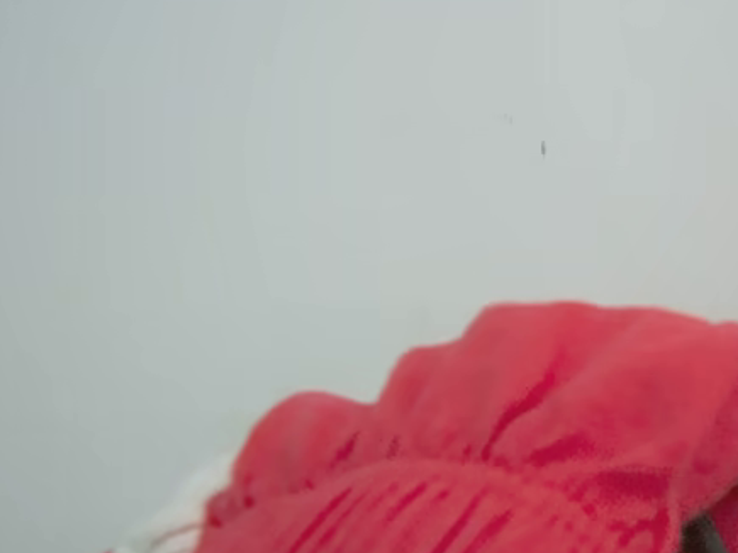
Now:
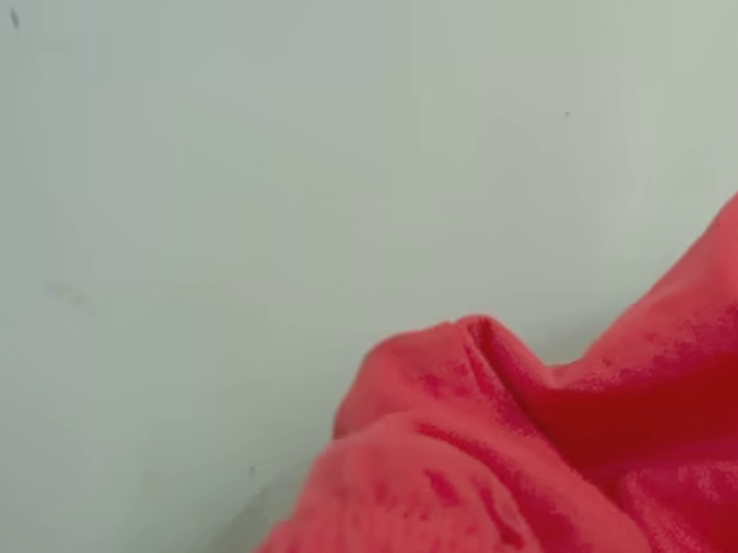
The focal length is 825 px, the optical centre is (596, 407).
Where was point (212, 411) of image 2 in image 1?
hidden
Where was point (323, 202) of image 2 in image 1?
[735, 273]
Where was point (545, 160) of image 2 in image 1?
out of view
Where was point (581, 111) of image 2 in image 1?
out of view
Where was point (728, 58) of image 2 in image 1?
out of view
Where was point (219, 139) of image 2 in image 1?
[665, 218]
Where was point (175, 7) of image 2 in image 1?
[651, 105]
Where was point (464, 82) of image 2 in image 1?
out of view
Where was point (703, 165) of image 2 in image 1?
out of view
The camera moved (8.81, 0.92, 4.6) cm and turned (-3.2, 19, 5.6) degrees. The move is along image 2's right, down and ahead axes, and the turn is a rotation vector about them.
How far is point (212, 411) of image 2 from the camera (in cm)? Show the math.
In image 1: hidden, so can't triangulate
Depth ≈ 63.7 cm
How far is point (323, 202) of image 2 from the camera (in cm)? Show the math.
In image 1: (735, 273)
Lens distortion: small
With the camera's turn undone = (735, 273) rotated by (3.2, -19, -5.6) degrees = (443, 225)
Disparity in x = 443 − 323 = 120 px
Pixels from centre = 443 − 596 = -153 px
Depth = (focal length × move right − pixels from centre × move ahead) / disparity = (825 × 8.81 − (-153) × 4.6) / 120 = (7268.25 − (-703.8)) / 120 = 7972.05 / 120 = 66.4 cm
